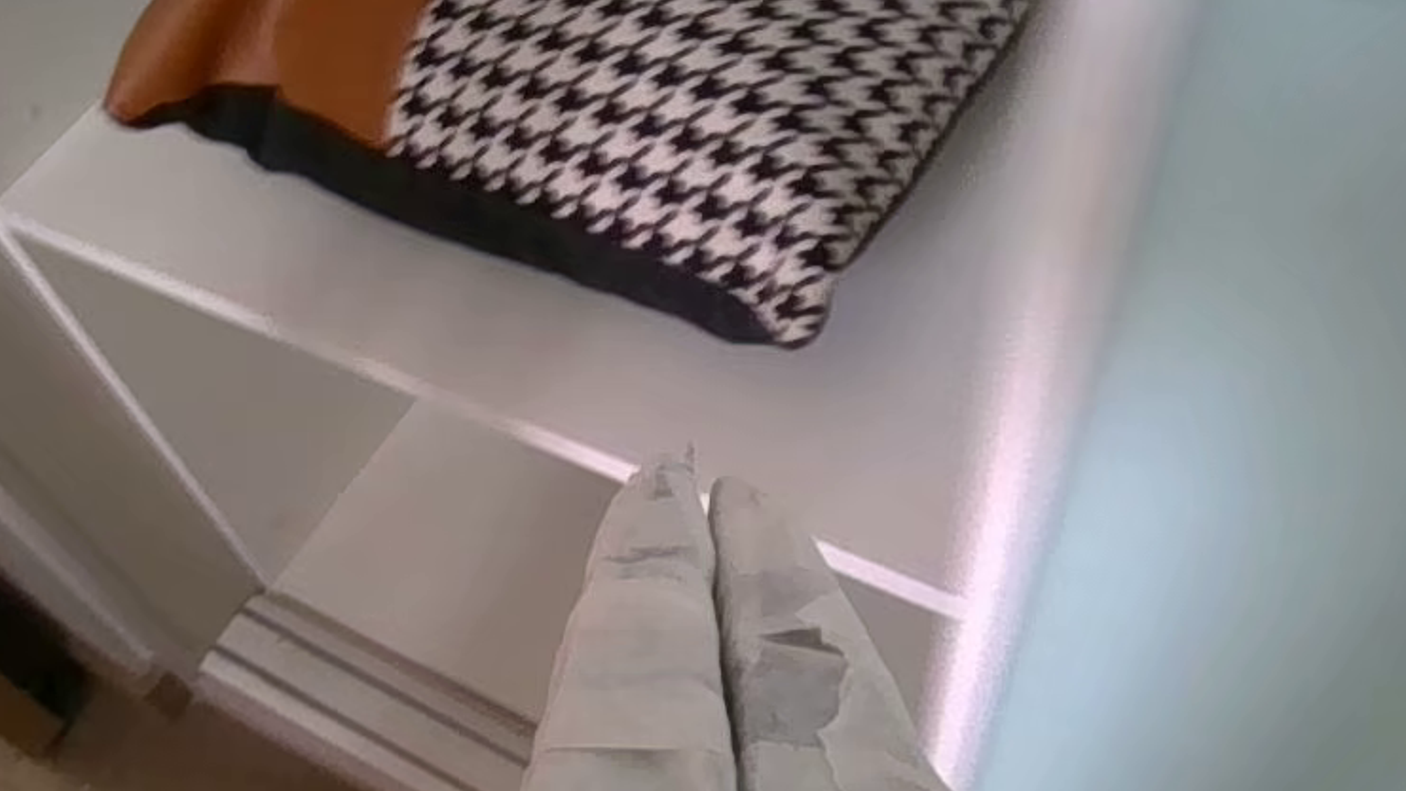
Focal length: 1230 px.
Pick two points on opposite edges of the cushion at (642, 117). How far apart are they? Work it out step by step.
Real size ≈ 40.4 cm
Endpoints: (109, 117), (957, 117)
Size in pixels = 957 - 109 = 848 px
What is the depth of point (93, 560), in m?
0.931
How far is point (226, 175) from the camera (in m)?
0.684
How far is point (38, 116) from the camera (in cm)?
71.4
